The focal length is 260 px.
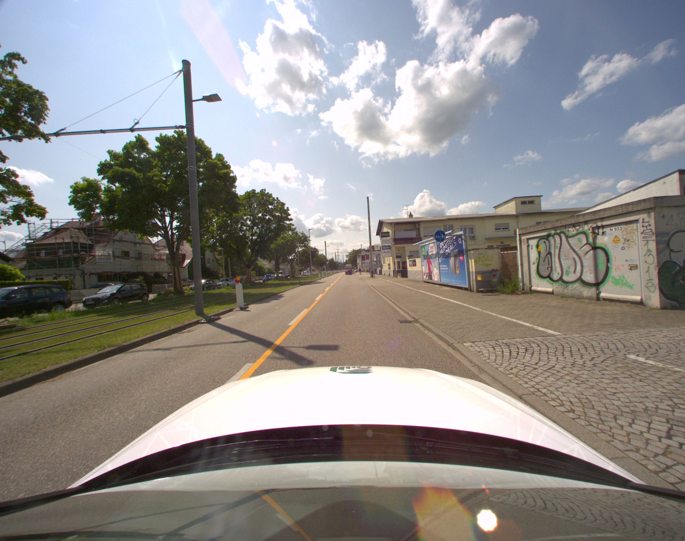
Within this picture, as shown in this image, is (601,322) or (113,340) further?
(113,340)

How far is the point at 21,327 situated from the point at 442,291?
59.0ft

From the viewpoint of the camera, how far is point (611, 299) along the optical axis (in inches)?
288

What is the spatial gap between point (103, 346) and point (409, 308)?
8511 mm

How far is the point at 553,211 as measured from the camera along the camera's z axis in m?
34.5

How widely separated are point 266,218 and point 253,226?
5.99 meters

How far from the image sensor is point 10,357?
564cm

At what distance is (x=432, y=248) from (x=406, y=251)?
16.6 meters

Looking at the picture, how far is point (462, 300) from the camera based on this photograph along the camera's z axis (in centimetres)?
994

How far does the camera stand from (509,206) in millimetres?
36634

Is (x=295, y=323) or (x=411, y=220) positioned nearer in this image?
(x=295, y=323)

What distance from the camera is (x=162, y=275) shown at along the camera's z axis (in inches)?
1579

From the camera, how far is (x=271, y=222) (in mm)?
36151

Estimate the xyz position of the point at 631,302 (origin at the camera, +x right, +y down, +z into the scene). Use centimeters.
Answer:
(757, 89, 683)

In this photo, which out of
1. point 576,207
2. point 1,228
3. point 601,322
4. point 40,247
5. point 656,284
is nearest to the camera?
point 601,322

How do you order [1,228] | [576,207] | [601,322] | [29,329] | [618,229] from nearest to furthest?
1. [601,322]
2. [618,229]
3. [29,329]
4. [1,228]
5. [576,207]

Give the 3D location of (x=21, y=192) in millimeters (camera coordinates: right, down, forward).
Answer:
(-14980, -3487, 11776)

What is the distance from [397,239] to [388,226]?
9.98 ft

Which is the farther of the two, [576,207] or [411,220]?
[576,207]

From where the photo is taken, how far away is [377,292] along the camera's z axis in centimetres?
1642

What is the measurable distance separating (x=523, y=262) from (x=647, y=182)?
942cm

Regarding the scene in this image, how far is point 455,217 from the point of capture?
35.1 m

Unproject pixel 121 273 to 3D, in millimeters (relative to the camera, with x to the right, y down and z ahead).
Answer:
(-27836, 492, 31576)
